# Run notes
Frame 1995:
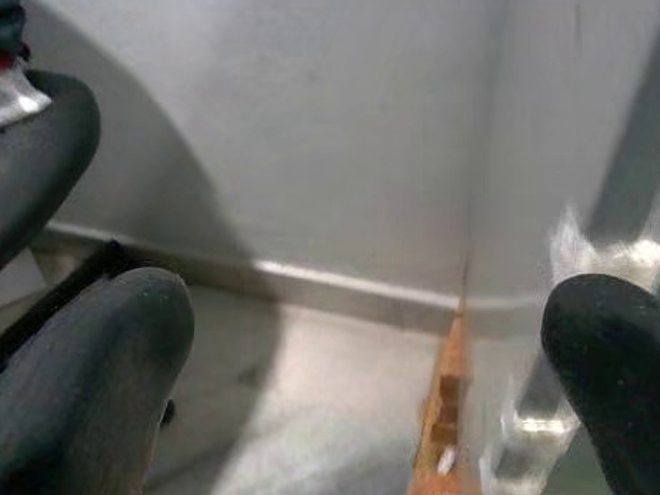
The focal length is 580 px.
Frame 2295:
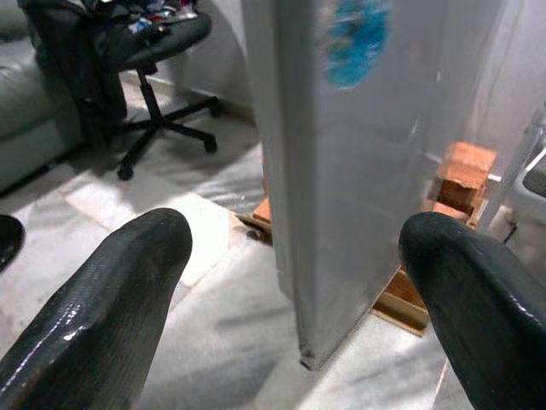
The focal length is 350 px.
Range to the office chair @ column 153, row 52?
1.094 m
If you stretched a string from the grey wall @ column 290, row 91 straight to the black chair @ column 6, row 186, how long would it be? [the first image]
0.342 m
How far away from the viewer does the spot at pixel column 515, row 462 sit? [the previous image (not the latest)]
0.328 m
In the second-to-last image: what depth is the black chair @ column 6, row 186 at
0.581 m
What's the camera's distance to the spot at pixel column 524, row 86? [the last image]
0.857 m
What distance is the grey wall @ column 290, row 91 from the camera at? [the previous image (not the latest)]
0.737 m
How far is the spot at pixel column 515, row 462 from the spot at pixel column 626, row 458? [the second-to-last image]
0.274 m
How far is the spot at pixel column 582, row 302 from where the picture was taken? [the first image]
0.084 m
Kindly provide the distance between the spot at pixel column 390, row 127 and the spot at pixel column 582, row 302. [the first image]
0.665 m
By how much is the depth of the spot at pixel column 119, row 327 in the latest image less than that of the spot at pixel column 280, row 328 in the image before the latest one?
0.934 m
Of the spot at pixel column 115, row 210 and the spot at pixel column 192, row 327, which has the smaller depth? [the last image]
The spot at pixel column 192, row 327
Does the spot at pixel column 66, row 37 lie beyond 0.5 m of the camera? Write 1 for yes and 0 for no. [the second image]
1
